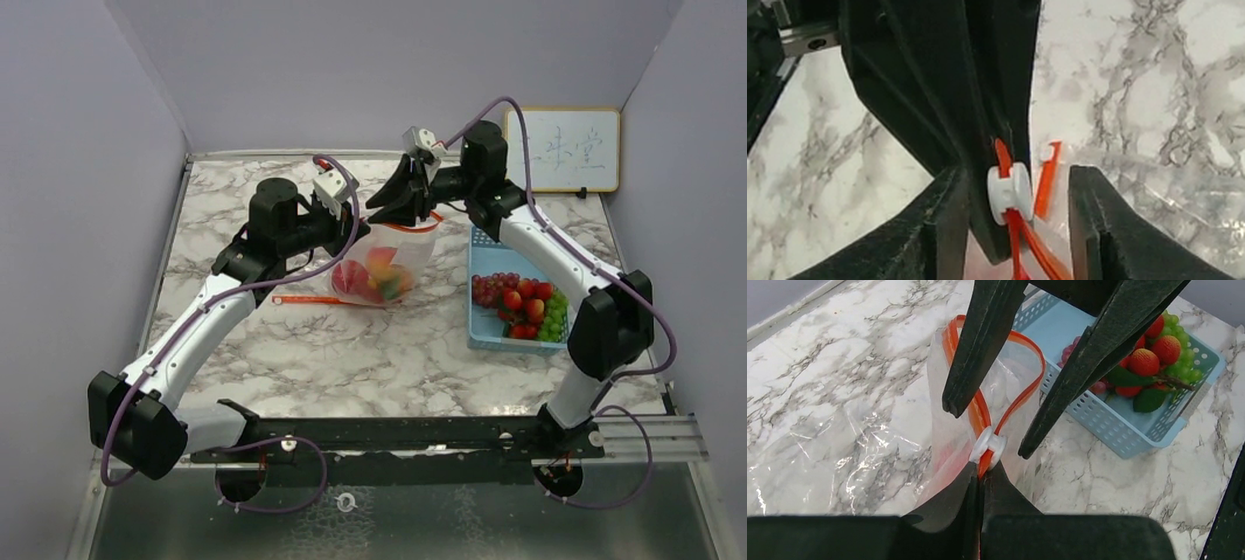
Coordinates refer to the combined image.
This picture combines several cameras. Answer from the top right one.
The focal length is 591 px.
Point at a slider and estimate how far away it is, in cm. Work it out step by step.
Pixel: (1010, 188)
Endpoints: (988, 197), (1031, 190)
Size in the image = √((1031 - 988)² + (197 - 190)²) = 44 px
Actual size ≈ 1.2 cm
Distance = focal length · actual size / size in the image = 591 · 1.2 / 44 = 16.1 cm
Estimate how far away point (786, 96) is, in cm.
55.6
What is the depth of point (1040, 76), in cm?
58.2
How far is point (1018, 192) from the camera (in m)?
0.156
